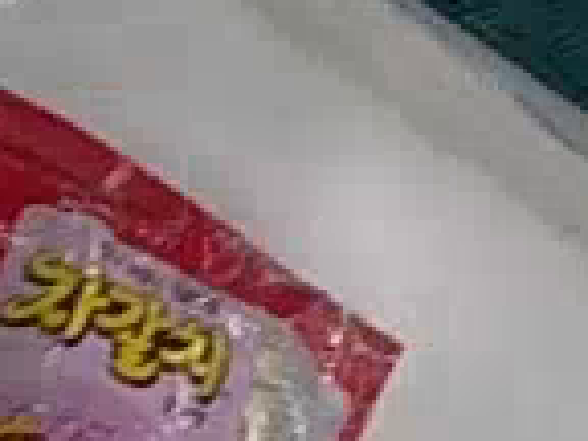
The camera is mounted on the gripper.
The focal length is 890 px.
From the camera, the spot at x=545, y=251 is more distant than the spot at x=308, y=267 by 10 cm.
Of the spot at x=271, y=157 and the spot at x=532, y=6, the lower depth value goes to the spot at x=271, y=157.
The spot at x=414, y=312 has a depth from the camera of 43 cm.
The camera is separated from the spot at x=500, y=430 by 45 cm.
